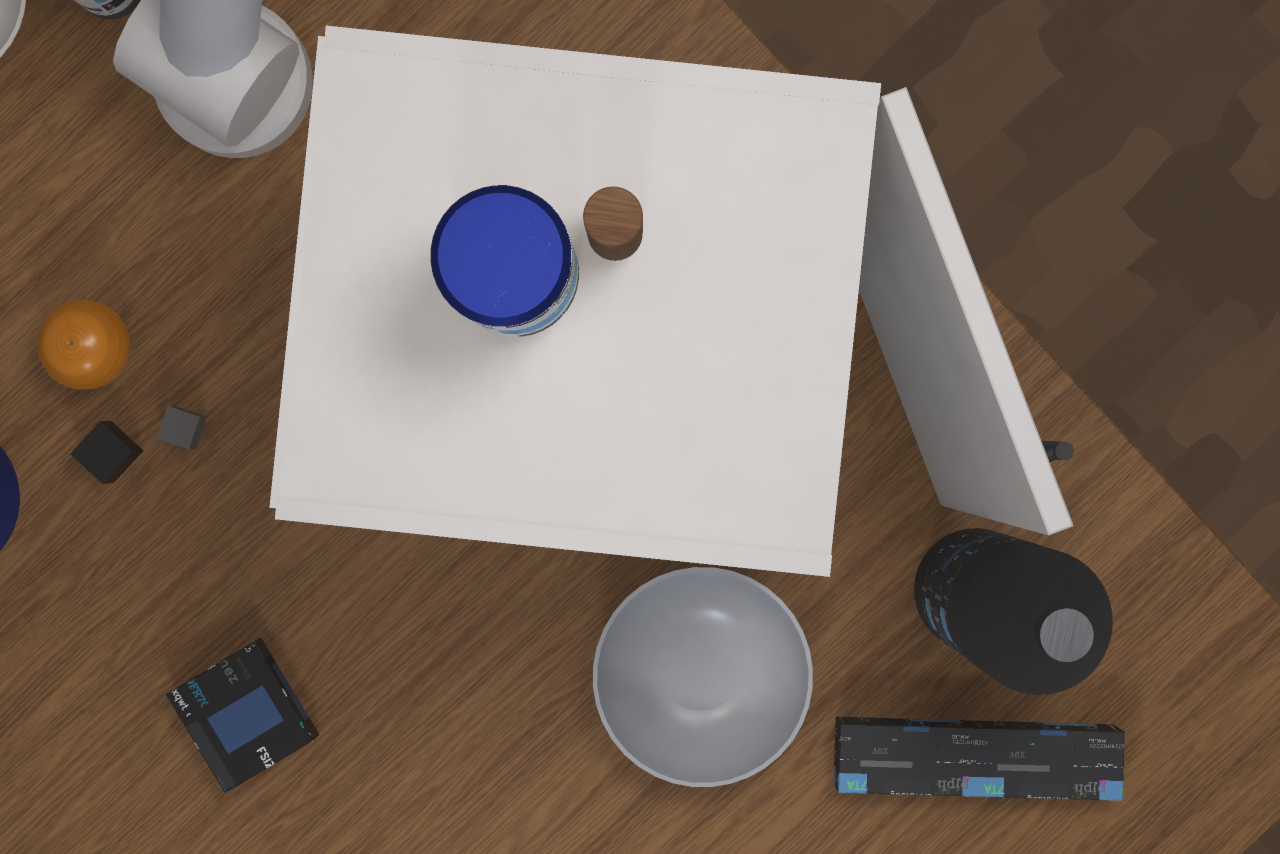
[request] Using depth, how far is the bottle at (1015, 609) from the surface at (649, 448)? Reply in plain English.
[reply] Approximately 0.26 meters.
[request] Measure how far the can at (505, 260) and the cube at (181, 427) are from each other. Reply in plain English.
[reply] My estimate is 0.55 meters.
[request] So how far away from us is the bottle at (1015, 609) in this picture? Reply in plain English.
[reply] Roughly 1.19 meters from the viewpoint.
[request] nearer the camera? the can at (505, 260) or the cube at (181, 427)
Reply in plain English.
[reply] The can is the nearer one.
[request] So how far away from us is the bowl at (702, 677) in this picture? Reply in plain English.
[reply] About 1.45 meters.
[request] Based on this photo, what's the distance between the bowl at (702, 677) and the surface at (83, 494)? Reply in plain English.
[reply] approx 0.46 meters
